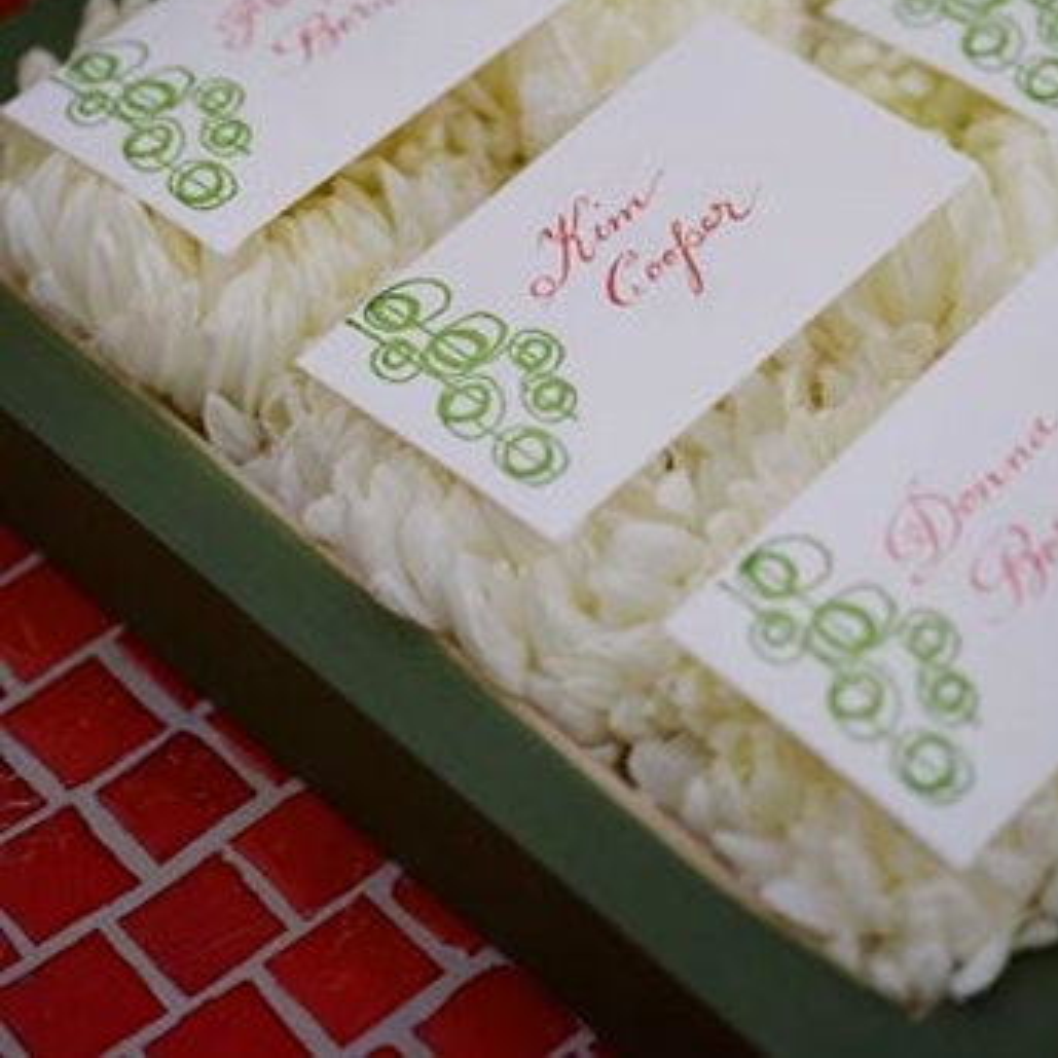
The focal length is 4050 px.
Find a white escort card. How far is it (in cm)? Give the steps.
Pixel: (636, 272)
Opposite edges: (390, 427), (883, 112)
Apparent size = sqrt((883 - 390)**2 + (427 - 112)**2) = 585 px
Real size ~ 7.6 cm
Distance from the camera = focal length * real size / apparent size = 4050 * 7.6 / 585 = 52.6 cm
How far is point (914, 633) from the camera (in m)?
0.49
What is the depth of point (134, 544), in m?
0.52
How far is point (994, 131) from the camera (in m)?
0.54
